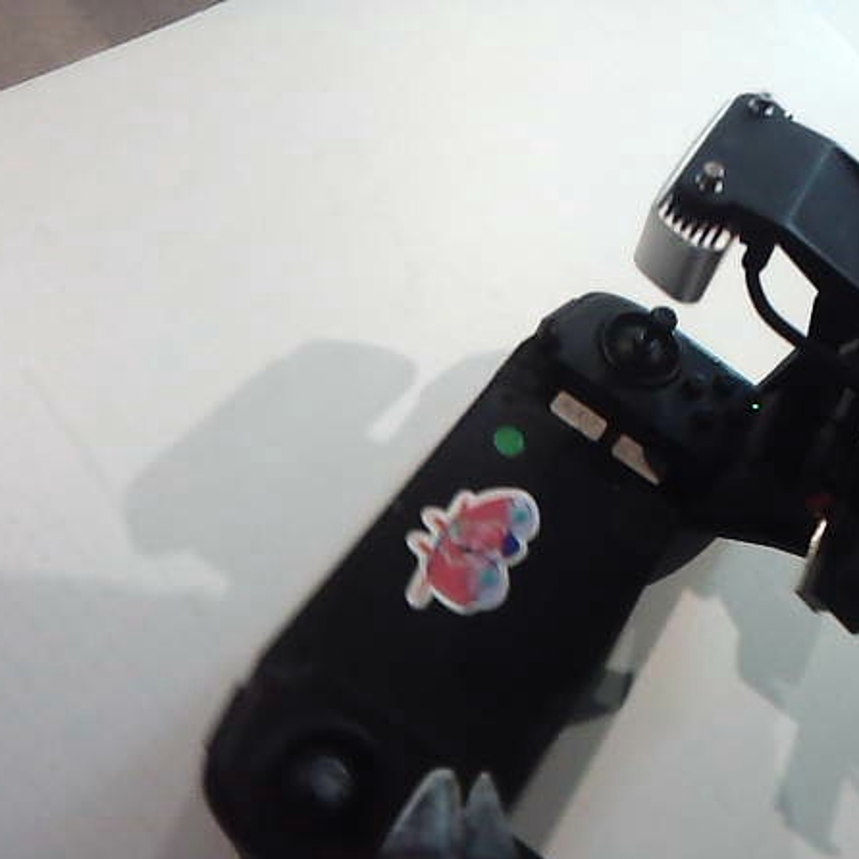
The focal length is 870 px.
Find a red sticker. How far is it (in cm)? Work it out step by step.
Position in the image: (472, 549)
Opposite edges: (469, 615), (474, 492)
Apparent span = √((474 - 469)² + (615 - 492)²) = 123 px
Actual span ≈ 3.9 cm
Distance from the camera = focal length · actual span / apparent span = 870 · 3.9 / 123 = 27.6 cm
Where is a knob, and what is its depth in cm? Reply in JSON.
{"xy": [320, 780], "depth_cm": 21.6}
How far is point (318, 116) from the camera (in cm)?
33.6
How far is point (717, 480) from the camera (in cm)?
29.0
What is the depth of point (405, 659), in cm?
24.4
